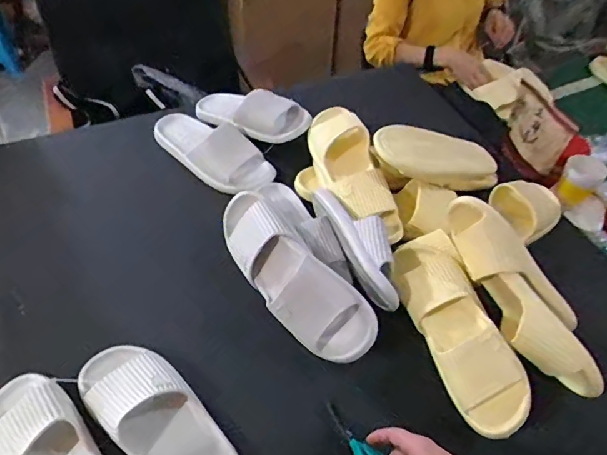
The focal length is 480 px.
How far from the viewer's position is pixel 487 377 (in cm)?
61.2

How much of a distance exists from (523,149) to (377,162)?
0.366 meters

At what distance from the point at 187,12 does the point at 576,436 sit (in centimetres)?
135.7

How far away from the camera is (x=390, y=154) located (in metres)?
0.847

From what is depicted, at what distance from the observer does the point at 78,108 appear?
1366 mm

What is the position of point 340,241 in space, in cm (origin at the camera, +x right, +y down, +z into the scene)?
(6.0, 2.3, 77.7)

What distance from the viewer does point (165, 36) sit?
1403 mm

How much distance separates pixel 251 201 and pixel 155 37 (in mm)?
862

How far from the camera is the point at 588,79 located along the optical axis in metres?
1.502

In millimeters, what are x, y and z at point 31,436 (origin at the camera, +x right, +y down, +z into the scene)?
(-327, 252, 572)

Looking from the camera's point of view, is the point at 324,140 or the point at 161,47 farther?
the point at 161,47

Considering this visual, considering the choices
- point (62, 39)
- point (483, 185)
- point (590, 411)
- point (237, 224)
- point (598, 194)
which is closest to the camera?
point (590, 411)

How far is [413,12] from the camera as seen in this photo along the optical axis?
6.032 feet

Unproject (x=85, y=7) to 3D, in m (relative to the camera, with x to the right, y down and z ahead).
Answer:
(-0.613, -0.620, 1.337)

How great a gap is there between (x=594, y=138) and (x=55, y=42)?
58.41 inches

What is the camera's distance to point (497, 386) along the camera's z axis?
609 millimetres

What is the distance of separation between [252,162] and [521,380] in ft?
2.033

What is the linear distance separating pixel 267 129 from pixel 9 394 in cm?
63.0

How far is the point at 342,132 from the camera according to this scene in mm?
896

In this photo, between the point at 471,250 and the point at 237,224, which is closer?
the point at 471,250

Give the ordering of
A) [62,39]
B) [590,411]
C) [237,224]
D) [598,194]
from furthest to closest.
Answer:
[62,39]
[598,194]
[237,224]
[590,411]

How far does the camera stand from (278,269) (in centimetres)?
73.0
